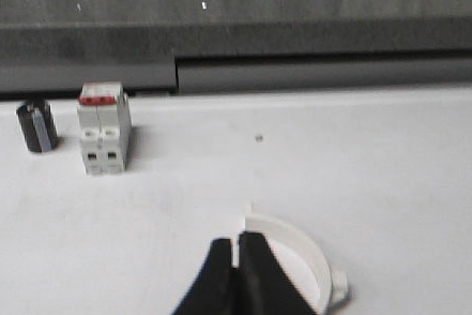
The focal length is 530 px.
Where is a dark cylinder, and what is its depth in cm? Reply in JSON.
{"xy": [35, 117], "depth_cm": 49.2}
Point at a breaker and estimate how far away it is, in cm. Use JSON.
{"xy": [104, 106], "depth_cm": 46.6}
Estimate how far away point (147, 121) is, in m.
0.560
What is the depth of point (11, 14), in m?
0.559
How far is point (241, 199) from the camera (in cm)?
46.2
